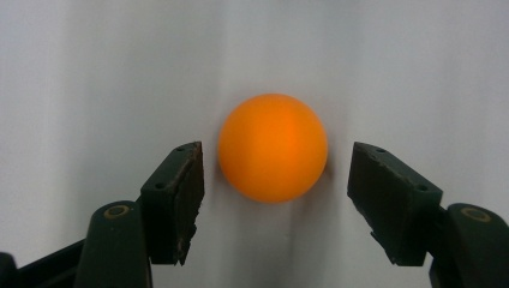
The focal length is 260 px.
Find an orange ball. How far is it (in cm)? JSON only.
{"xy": [273, 136], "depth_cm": 8.5}
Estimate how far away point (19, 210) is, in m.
0.126
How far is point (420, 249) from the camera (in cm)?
6.8
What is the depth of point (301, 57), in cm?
12.2
